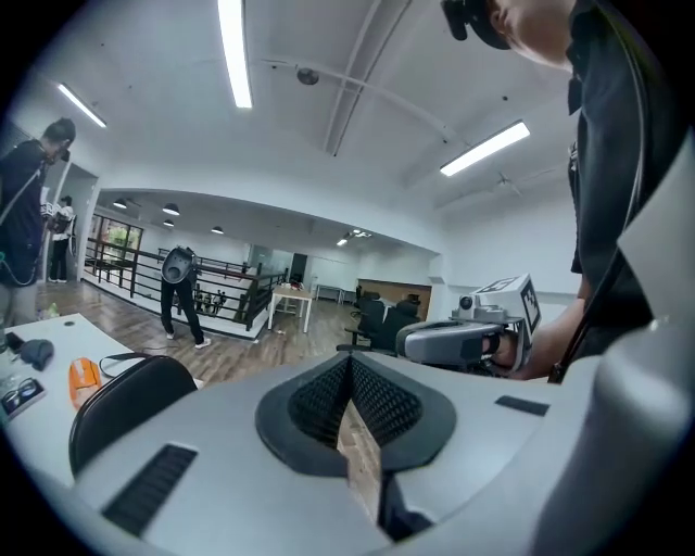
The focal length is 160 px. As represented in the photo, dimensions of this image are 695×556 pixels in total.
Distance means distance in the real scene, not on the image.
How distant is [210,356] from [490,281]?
4.31 metres

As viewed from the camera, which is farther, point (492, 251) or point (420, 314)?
point (420, 314)

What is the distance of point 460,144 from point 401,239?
1.90m

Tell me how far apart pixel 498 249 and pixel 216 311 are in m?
5.52

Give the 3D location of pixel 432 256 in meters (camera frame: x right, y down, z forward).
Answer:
(2.047, -0.371, 3.632)

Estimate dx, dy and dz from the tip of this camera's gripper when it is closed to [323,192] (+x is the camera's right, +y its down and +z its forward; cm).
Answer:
(-42.1, -143.9, 255.4)

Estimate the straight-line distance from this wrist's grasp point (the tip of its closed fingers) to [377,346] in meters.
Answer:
1.92

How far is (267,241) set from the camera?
4.27 m

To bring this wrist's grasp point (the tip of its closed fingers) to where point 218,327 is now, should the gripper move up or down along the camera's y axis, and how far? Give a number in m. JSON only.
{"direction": "down", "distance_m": 0.841}

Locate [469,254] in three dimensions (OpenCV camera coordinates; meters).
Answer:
(2.442, -0.353, 2.803)

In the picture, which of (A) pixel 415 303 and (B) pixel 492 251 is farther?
(A) pixel 415 303

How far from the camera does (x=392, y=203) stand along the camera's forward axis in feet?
10.07

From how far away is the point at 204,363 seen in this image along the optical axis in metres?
1.34

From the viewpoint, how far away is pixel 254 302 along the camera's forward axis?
2438mm

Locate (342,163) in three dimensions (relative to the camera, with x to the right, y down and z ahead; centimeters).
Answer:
(-8.1, -208.4, 278.9)

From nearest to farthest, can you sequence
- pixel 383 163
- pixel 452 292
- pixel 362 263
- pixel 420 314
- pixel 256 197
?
pixel 256 197 < pixel 383 163 < pixel 452 292 < pixel 420 314 < pixel 362 263

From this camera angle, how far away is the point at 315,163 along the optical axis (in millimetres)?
2636

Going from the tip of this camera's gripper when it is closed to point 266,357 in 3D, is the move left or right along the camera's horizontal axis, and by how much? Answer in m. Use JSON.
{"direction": "left", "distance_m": 1.077}

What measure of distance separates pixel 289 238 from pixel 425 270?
3828 mm

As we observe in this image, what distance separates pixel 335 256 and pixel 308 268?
900 millimetres

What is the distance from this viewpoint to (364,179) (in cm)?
292.0

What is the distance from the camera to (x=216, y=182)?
6.904 ft

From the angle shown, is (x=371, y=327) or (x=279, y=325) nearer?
(x=371, y=327)

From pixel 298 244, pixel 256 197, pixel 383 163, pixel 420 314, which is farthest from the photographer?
pixel 298 244

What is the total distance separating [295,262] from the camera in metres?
4.91

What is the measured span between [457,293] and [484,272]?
0.78 meters

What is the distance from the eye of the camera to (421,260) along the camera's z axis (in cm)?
421.7
